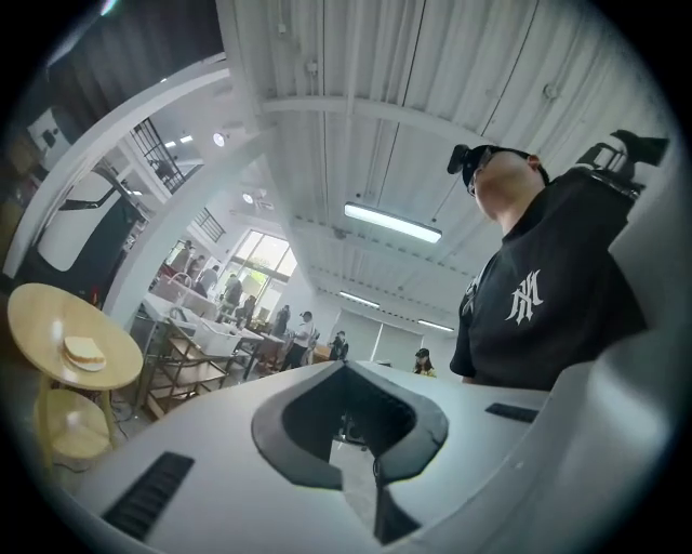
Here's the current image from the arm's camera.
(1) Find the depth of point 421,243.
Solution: It's about 209.4 centimeters away.
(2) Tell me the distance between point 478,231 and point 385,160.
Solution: roughly 132.9 centimeters
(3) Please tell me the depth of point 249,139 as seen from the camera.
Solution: I'd estimate 124.0 centimeters.
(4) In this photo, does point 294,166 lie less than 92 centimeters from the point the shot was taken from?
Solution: No.
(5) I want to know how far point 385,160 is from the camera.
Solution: Maybe 128.9 centimeters.
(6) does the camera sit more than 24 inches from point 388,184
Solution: Yes.
